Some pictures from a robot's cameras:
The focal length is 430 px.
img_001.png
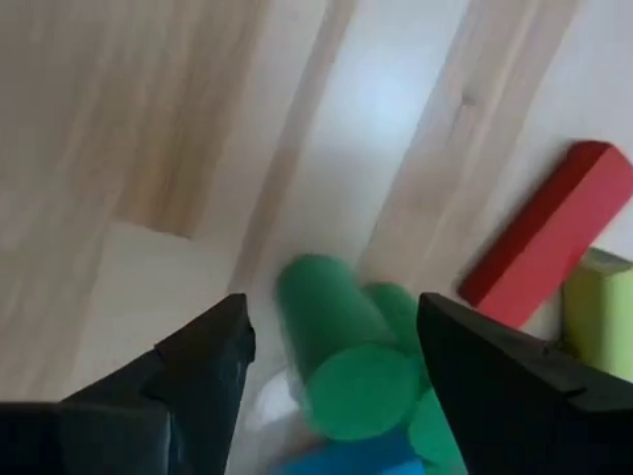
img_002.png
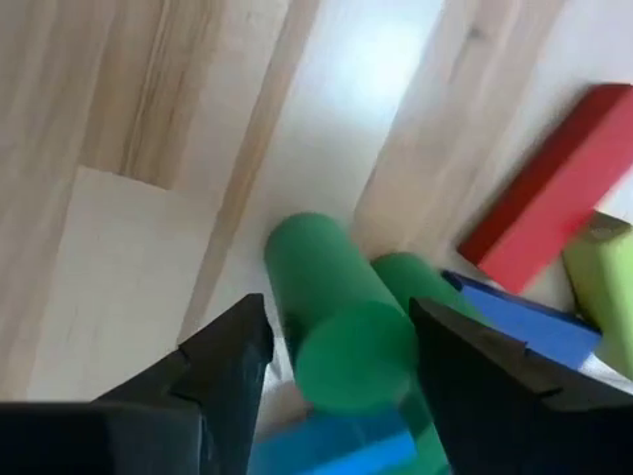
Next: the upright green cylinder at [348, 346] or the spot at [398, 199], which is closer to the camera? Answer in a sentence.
The upright green cylinder at [348, 346] is in front.

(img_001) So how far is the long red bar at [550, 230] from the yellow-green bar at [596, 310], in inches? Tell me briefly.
Looks like 1.6 inches.

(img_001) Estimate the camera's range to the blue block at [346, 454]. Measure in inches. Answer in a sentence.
It's roughly 6.8 inches from the lens.

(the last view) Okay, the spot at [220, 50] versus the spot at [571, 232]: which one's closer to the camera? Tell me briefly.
Should be the spot at [220, 50].

